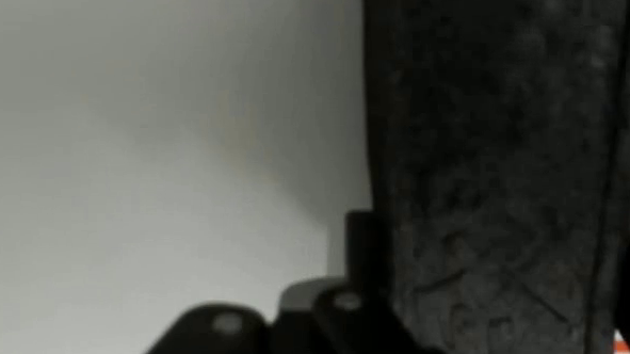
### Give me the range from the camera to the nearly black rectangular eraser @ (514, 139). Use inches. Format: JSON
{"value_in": 5.3}

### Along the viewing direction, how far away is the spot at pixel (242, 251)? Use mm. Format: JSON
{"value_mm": 216}

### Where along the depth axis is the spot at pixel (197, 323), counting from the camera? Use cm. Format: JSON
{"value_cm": 11.7}

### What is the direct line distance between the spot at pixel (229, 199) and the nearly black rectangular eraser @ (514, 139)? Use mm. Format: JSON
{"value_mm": 94}

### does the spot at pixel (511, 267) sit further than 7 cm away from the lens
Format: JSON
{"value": true}

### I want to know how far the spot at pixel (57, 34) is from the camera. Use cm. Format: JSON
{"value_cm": 19.4}

